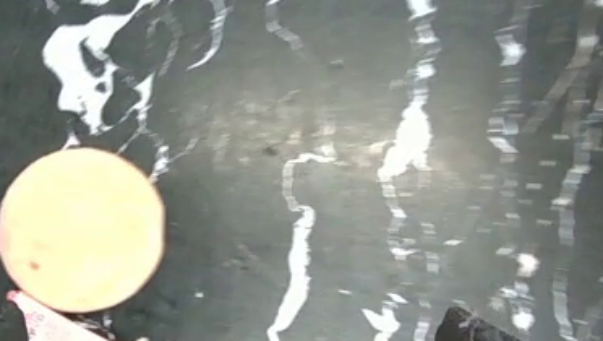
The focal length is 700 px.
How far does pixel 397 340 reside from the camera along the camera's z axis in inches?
10.77

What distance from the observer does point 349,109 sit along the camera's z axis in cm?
27.1

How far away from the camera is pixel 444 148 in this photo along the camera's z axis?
0.909ft

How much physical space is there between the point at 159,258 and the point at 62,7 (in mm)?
98

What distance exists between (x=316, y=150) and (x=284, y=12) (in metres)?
0.052

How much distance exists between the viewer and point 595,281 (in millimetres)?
287

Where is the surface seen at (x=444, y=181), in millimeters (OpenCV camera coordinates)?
(55, 5, 277)

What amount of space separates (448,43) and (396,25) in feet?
0.070

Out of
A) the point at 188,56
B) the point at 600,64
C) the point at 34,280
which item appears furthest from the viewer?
the point at 600,64

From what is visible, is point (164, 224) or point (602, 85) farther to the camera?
point (602, 85)

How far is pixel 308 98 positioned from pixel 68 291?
0.113 metres

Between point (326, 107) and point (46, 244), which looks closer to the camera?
point (46, 244)

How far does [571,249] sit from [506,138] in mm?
52

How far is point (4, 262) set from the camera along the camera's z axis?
9.40 inches

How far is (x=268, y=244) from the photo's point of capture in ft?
0.870

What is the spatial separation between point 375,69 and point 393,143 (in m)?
0.029

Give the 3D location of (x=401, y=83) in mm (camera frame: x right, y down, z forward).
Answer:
(37, -32, 274)

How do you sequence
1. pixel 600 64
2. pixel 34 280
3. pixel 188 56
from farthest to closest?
pixel 600 64, pixel 188 56, pixel 34 280

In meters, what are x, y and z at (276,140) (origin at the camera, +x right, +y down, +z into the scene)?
(-0.010, -0.011, 0.266)

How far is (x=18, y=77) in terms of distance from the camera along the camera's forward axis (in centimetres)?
25.0

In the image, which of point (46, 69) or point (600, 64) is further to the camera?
point (600, 64)

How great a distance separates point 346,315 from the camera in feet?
0.886

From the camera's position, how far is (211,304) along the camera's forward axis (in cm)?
26.1
